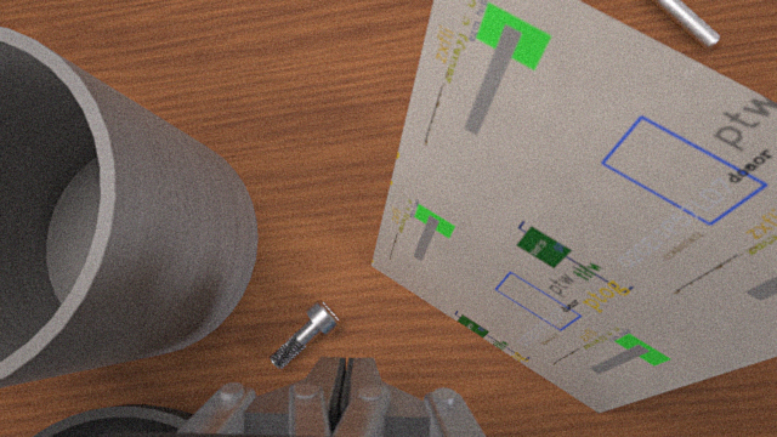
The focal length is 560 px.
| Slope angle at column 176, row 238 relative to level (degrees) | 90 |
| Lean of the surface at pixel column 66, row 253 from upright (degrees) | 90 |
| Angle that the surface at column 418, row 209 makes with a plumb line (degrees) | 23 |
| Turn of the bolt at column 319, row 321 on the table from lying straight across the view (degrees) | 43 |
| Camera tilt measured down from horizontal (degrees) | 80 |
